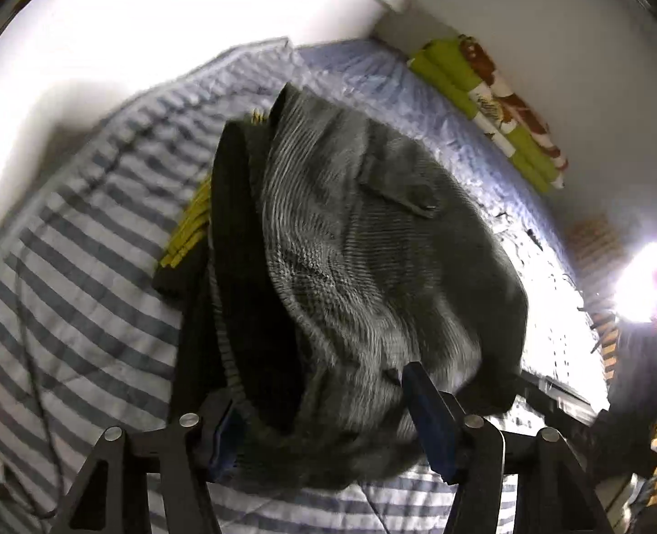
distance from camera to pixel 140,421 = 10.9 cm.
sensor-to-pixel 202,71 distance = 24.9 cm.
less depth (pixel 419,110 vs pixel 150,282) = Pixel 150,282.
